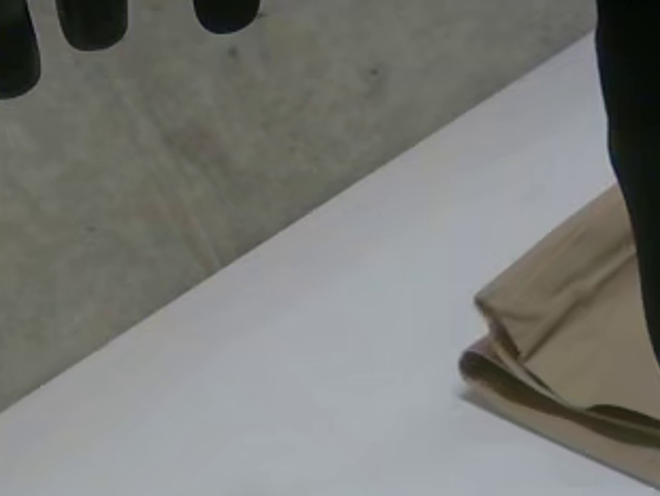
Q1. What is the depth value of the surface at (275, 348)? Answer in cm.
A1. 51.6 centimetres

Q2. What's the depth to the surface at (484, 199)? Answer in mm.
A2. 594 millimetres

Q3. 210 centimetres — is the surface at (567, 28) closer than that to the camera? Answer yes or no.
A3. yes

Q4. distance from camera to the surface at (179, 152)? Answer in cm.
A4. 69.3 centimetres

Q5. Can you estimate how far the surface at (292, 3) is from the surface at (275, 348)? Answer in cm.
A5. 34.4 centimetres

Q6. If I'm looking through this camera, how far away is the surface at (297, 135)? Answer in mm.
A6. 742 millimetres

